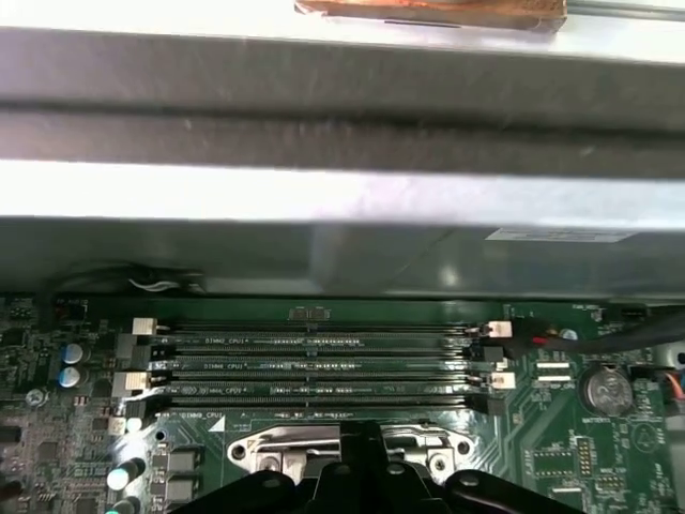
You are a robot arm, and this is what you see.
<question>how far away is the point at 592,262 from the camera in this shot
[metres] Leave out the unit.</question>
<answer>0.124</answer>
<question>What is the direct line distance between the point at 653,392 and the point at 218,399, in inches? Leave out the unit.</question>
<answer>7.7</answer>
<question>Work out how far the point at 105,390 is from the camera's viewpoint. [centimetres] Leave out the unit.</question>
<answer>17.3</answer>
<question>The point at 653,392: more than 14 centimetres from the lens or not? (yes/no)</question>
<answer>yes</answer>
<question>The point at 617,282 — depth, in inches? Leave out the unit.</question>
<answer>6.3</answer>
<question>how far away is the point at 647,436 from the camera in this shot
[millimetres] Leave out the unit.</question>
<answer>188</answer>
